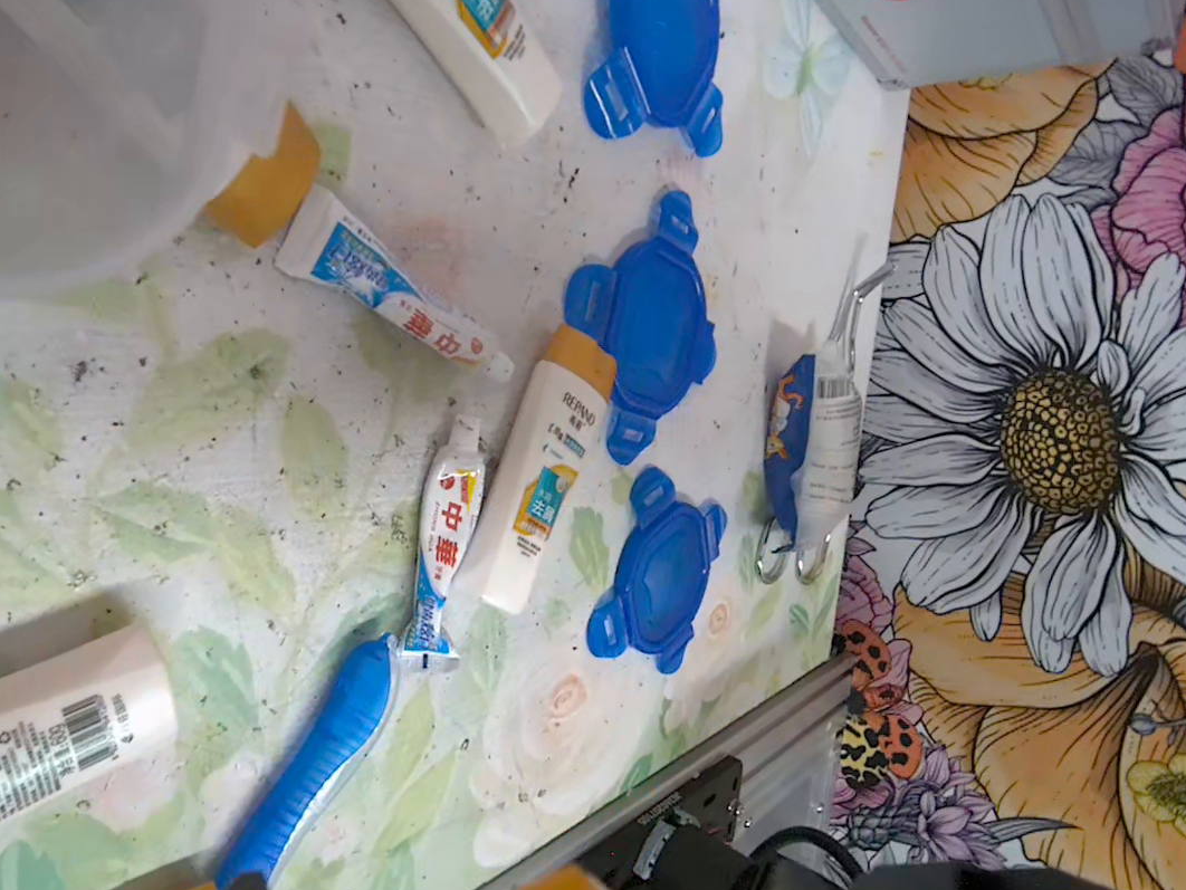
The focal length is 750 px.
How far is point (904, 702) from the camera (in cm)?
67.4
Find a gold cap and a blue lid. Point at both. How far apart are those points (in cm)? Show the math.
Gold cap: at (266, 192), depth ~ 21.5 cm
Blue lid: at (660, 583), depth ~ 42.7 cm
Difference in the image plane ~ 19.7 cm
Depth difference = 42.7 - 21.5 = 21.2 cm
Total distance = sqrt(difference in the image plane**2 + depth difference**2) = sqrt(19.7**2 + 21.2**2) = 28.9 cm
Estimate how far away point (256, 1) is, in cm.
22.4
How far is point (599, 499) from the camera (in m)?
0.383
